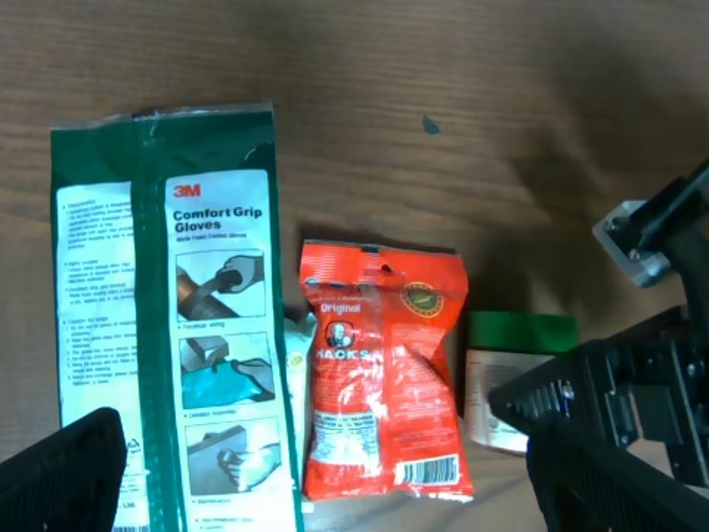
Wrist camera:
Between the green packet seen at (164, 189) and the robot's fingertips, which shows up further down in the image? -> the robot's fingertips
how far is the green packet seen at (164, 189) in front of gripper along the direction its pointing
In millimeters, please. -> around 201 millimeters
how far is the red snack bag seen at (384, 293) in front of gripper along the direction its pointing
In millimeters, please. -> around 194 millimeters
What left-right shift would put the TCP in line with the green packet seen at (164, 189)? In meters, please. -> 0.093 meters left
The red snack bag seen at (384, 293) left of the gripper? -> nope
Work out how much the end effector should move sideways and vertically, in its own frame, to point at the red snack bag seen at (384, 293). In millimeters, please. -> 38 millimeters right, 76 millimeters down
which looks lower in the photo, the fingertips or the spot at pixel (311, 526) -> the spot at pixel (311, 526)
